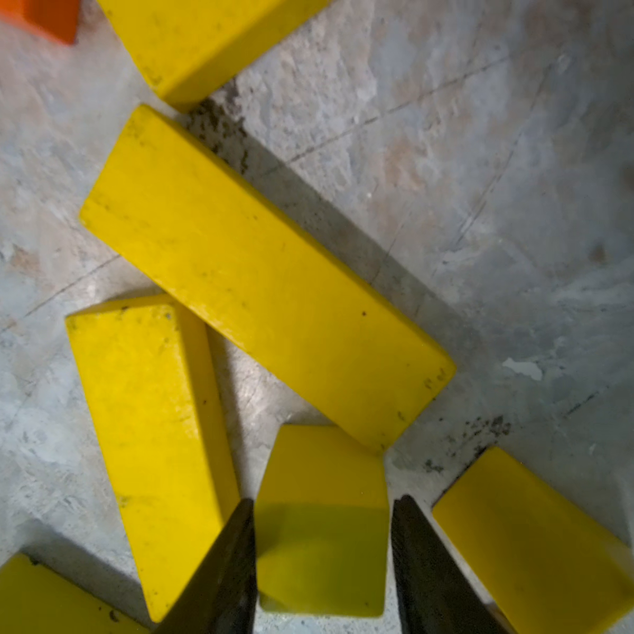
Question: Suppose a light puff of air blows the yellow bar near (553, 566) slightly toward the camera's left. Do the yellow bar and the yellow block near (138, 342) end up further apart or closer together?
Answer: Closer together

Question: From which side should air be blown at the yellow bar to move it toward the photo's middle, left or right?
Answer: Right

Question: Suppose a tracker confused the two and placed the yellow block near (138, 342) at the short yellow brick near (321, 511)'s location. In the image, is its error toward the right or left?
Answer: Right

